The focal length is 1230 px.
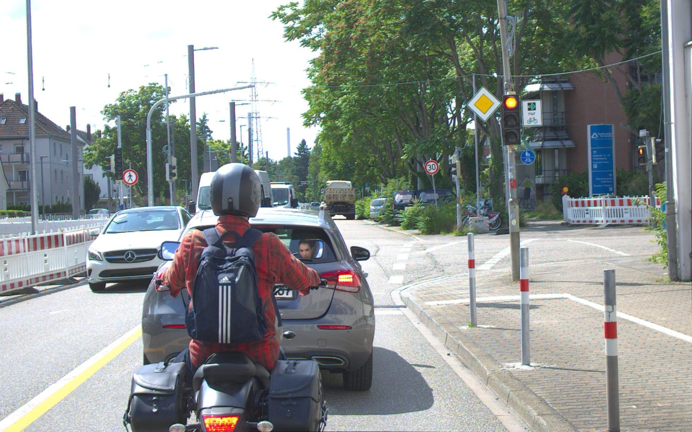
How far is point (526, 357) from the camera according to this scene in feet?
35.9

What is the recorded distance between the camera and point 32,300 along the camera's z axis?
20867 millimetres

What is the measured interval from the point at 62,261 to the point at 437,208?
125ft

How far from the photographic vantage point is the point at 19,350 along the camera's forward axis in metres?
13.0

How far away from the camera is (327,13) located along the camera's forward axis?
75.1 metres

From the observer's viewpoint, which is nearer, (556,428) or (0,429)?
(556,428)

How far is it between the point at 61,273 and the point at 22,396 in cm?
1464

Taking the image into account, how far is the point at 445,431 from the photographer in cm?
803

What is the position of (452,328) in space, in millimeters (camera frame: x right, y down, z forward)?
(1195, 1275, 13495)

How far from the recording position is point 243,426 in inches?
197

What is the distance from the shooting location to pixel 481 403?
9246mm

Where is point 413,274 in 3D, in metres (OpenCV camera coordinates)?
(1.36, 1.22, 24.05)

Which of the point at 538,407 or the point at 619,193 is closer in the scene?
the point at 538,407

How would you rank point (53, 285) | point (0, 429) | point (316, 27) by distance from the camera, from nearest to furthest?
1. point (0, 429)
2. point (53, 285)
3. point (316, 27)

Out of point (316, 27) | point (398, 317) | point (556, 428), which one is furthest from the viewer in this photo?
point (316, 27)

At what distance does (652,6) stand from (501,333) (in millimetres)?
39136

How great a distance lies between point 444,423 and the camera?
8.36 metres

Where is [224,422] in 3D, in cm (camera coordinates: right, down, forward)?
(-48, 86, 504)

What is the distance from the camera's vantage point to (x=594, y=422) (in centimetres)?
781

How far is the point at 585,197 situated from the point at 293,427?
45.3 metres

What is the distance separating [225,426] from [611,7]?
1802 inches

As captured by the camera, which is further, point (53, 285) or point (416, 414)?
point (53, 285)

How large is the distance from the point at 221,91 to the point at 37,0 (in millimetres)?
16997
